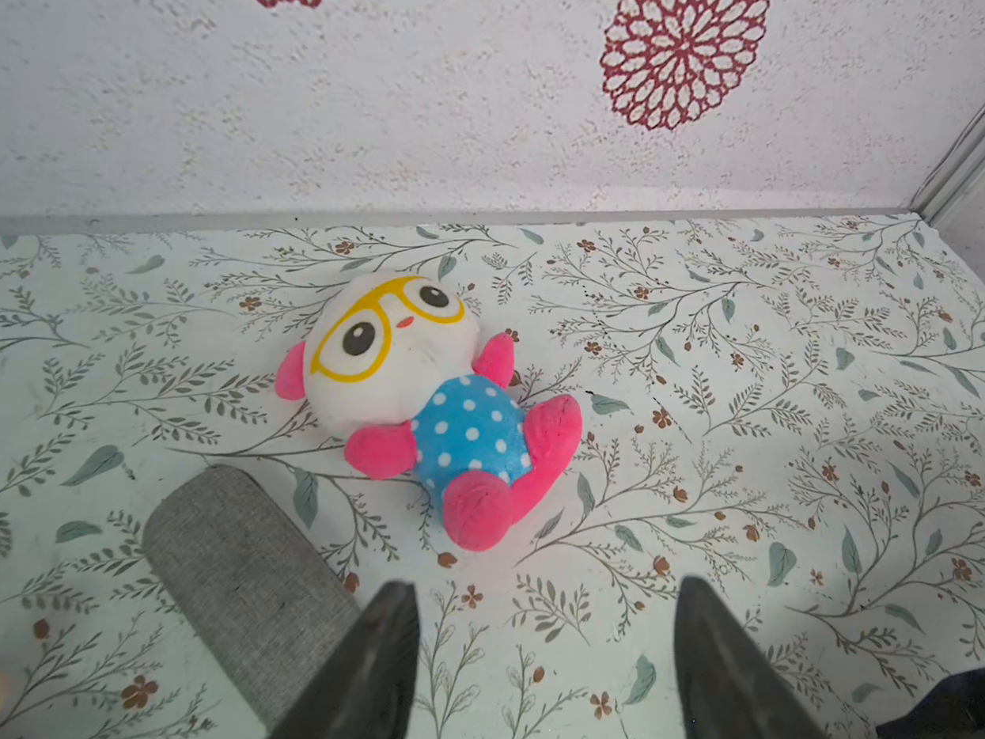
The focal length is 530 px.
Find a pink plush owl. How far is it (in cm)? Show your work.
Position in the image: (395, 386)
Opposite edges: (321, 312), (545, 495)
Apparent size = √((545 − 321)² + (495 − 312)²) = 289 px
Real size ≈ 18.2 cm
Distance = focal length × real size / apparent size = 530 × 18.2 / 289 = 33.4 cm
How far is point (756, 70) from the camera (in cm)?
53.9
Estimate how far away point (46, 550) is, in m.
0.297
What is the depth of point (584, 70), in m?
0.491
